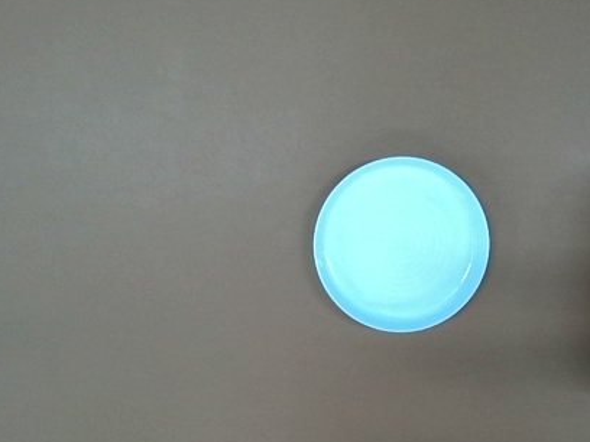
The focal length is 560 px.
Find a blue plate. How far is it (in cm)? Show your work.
Pixel: (401, 239)
Edge pixels: (314, 244), (489, 244)
Apparent size = 489 - 314 = 175 px
True size ≈ 18.6 cm
Depth = focal length · true size / apparent size = 560 · 18.6 / 175 = 59.5 cm
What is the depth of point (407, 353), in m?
0.631
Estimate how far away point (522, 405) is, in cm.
64.4
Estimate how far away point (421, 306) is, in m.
0.615
